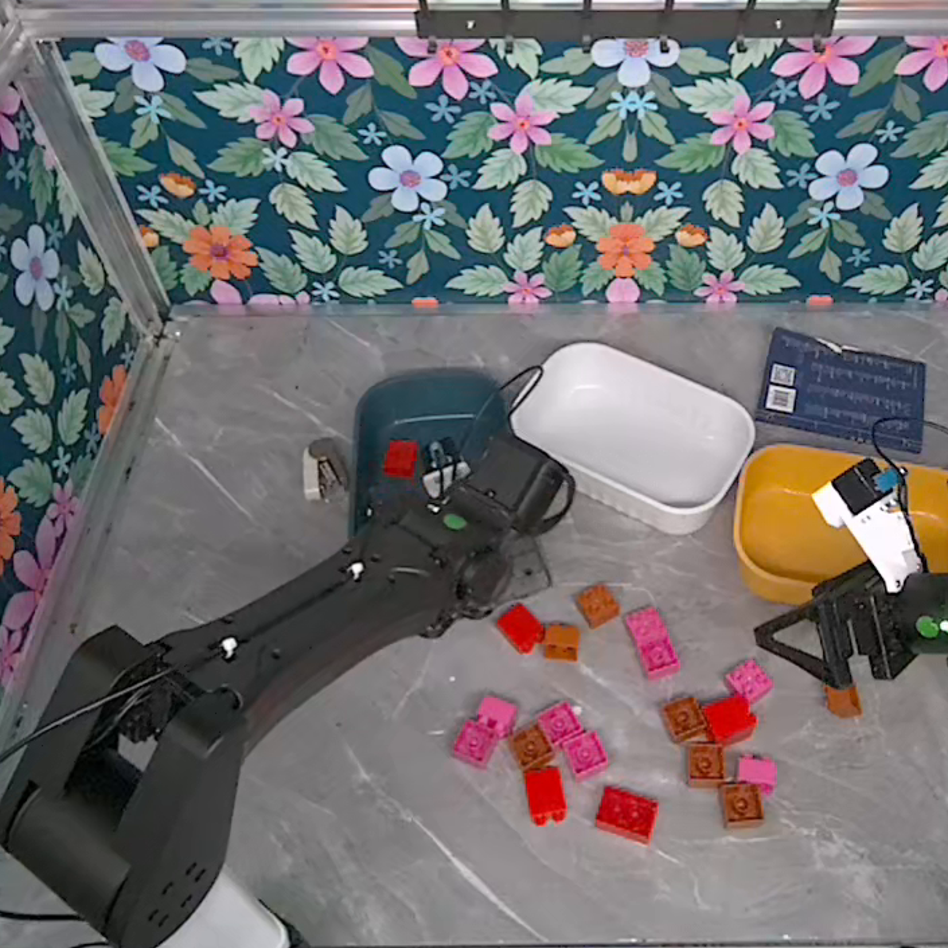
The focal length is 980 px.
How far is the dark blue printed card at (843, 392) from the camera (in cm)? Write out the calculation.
Actual span: about 18.1 cm
Edge pixels: (763, 373), (923, 411)
Span in pixels = sqrt((923 - 763)^2 + (411 - 373)^2) = 164 px
Distance from the camera = focal length * actual span / span in pixels = 980 * 18.1 / 164 = 108.2 cm
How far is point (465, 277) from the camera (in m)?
1.22
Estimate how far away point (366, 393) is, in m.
1.06
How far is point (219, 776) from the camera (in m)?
0.45
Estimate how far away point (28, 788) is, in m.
0.46
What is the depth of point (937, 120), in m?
1.06
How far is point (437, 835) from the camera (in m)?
0.84
